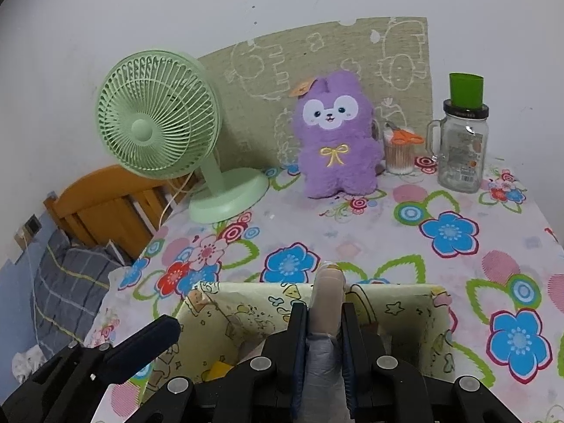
depth from camera, the green fan vs the patterned board at (259, 73): closer
To place the purple plush toy at the green fan, the robot would have to move it horizontally to the left in the image.
the soft beige-and-grey roll is the destination; in depth from the camera, the purple plush toy goes closer
